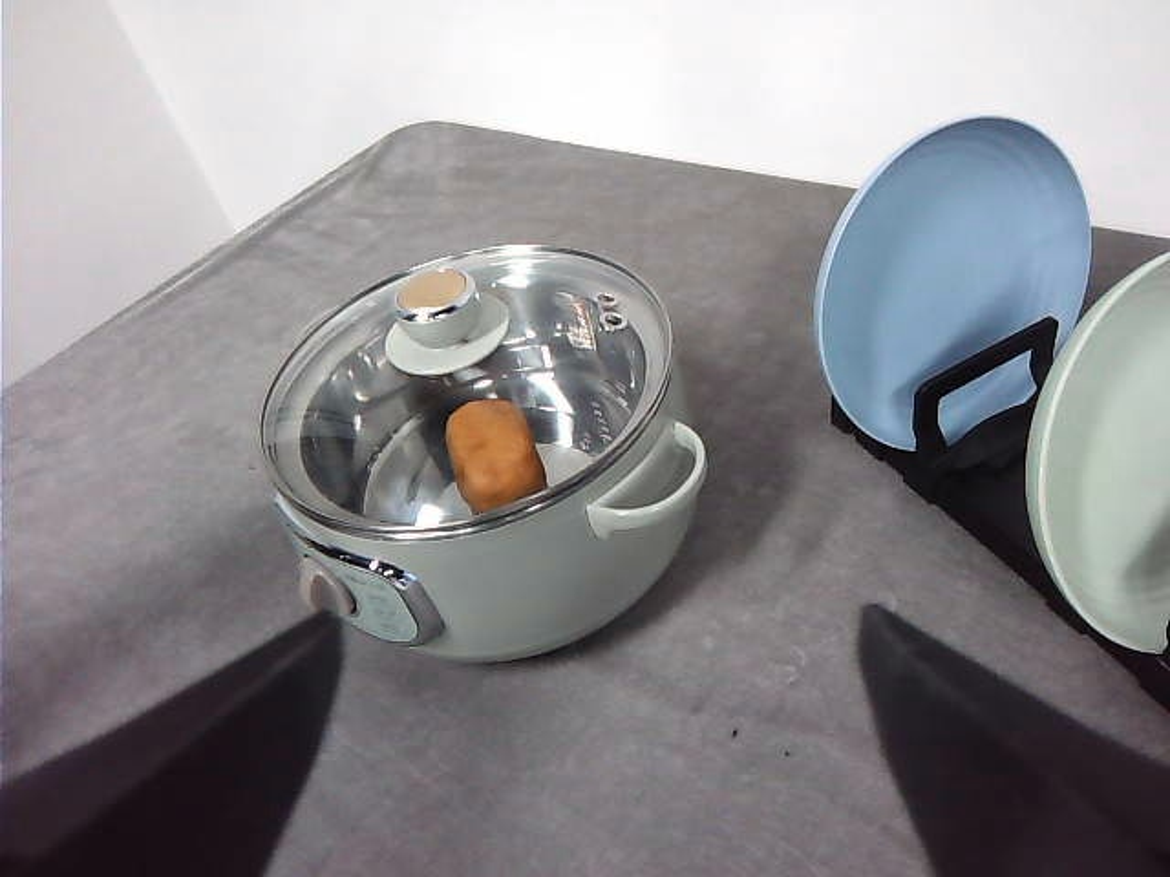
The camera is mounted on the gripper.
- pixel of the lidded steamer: (x=531, y=589)
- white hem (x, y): white hem not found
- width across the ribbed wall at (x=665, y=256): not in frame
